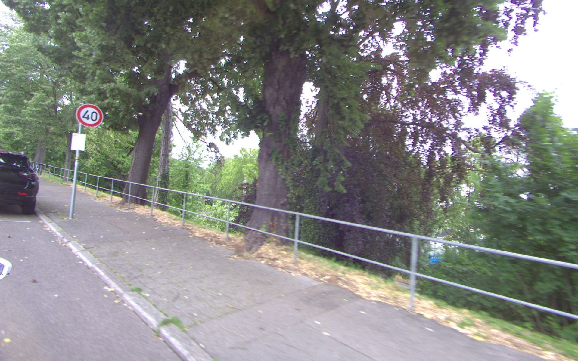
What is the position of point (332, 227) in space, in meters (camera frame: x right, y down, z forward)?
(2.24, 2.03, 15.89)

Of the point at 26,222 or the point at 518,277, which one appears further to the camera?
the point at 26,222

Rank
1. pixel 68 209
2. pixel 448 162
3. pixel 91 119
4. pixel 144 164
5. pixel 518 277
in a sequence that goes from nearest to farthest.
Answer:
pixel 518 277 → pixel 91 119 → pixel 68 209 → pixel 448 162 → pixel 144 164

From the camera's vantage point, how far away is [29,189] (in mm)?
7331

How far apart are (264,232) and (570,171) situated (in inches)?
194

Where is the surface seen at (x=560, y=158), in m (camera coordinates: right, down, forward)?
(3.49, -0.38, 3.84)

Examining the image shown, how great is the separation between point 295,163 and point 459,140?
527 cm

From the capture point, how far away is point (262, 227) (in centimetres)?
592

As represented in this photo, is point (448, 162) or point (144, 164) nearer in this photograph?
point (448, 162)

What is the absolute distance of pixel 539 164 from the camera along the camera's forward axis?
15.7 ft

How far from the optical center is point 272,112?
19.8 ft

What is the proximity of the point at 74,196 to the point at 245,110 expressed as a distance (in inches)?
432

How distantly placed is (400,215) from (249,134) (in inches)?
451

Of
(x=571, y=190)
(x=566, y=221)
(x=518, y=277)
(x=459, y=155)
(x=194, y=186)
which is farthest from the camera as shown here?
(x=194, y=186)

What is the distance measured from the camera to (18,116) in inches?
708

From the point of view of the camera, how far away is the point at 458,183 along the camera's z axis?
873cm

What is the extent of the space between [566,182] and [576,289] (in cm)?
198

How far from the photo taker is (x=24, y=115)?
671 inches

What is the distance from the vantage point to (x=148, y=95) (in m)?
11.7

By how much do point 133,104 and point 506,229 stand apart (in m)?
12.3

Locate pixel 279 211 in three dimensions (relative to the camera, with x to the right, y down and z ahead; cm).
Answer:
(-19, 39, 541)

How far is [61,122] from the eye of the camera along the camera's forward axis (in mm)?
18105

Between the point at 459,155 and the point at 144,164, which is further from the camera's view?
the point at 144,164
